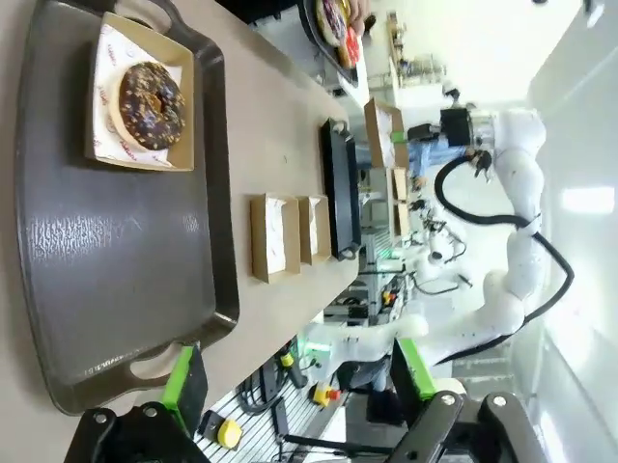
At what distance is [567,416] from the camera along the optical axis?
8.330ft

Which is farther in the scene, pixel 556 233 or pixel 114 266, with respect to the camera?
pixel 556 233

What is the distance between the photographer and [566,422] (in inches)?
99.58

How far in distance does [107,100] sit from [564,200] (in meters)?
3.93

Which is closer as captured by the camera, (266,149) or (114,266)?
(114,266)

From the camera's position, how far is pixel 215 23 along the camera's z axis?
453 mm

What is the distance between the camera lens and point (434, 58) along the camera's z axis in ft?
12.77

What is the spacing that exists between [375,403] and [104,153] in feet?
11.44

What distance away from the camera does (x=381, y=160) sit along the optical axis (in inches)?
25.44

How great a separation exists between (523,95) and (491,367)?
367.2 centimetres

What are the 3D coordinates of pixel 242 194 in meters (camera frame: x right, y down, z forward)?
(-0.101, -0.064, 0.529)

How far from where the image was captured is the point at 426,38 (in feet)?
12.51

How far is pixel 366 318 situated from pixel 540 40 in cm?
348.7

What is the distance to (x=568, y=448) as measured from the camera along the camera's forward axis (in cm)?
233.6

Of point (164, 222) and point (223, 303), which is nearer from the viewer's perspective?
point (164, 222)

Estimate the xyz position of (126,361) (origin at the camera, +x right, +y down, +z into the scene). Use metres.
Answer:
(-0.180, 0.123, 0.297)

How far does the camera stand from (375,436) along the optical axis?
11.970ft

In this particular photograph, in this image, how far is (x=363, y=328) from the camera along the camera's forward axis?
1110 millimetres

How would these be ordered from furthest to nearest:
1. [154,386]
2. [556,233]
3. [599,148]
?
[556,233], [599,148], [154,386]

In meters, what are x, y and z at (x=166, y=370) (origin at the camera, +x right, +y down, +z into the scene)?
(-0.157, 0.149, 0.345)

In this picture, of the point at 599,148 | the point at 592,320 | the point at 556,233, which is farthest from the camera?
the point at 556,233

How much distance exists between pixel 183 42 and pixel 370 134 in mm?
383

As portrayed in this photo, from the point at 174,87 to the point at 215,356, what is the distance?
1.115 ft
